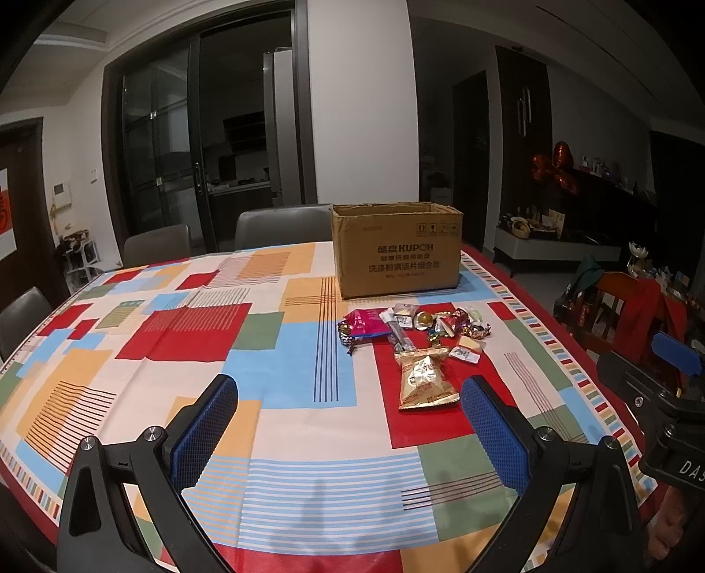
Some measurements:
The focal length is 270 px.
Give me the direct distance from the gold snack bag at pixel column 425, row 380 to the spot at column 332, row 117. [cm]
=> 147.5 centimetres
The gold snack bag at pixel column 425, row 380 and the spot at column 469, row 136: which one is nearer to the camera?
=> the gold snack bag at pixel column 425, row 380
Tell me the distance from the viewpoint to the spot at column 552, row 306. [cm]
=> 172.9 centimetres
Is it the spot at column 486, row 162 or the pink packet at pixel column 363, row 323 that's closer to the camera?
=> the pink packet at pixel column 363, row 323
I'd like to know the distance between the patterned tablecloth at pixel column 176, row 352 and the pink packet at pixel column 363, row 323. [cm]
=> 31.1 centimetres
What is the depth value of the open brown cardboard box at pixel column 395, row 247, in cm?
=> 46.3 centimetres
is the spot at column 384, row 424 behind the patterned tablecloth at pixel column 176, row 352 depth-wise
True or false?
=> false
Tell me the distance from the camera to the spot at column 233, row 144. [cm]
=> 317.2 centimetres
